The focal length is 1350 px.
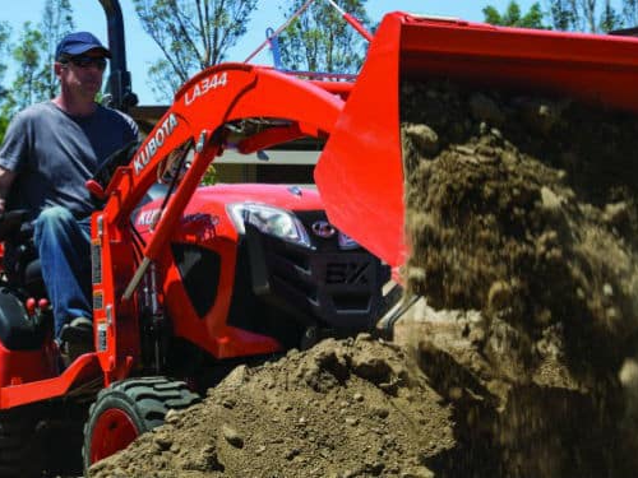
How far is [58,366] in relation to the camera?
5936mm

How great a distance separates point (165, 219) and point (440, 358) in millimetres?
1562

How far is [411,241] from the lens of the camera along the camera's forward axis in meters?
4.06

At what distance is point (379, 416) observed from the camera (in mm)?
4781

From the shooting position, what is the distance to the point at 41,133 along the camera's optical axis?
6101 mm

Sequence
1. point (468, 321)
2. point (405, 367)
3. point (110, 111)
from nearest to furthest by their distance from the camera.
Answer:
1. point (468, 321)
2. point (405, 367)
3. point (110, 111)

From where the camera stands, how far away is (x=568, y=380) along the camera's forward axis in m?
4.27

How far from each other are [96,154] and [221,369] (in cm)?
127

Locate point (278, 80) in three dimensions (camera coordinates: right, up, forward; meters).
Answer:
(-0.14, 0.55, 4.70)

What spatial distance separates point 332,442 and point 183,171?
1.42 m

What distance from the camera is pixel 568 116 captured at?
4610 millimetres

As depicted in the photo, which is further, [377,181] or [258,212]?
[258,212]

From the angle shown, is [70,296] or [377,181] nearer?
[377,181]

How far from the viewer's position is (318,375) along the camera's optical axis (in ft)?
15.9

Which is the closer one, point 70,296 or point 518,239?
point 518,239

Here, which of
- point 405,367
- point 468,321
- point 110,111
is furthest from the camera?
point 110,111

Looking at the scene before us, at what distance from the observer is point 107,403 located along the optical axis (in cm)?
515

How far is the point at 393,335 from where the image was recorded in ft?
16.3

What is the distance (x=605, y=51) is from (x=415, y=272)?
116 centimetres

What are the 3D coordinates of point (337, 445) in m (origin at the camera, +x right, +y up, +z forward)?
(0.06, -0.71, 4.65)

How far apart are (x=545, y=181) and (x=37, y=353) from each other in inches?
106

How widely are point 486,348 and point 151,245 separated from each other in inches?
69.0

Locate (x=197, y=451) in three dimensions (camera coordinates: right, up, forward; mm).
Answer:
(-417, -730, 4608)
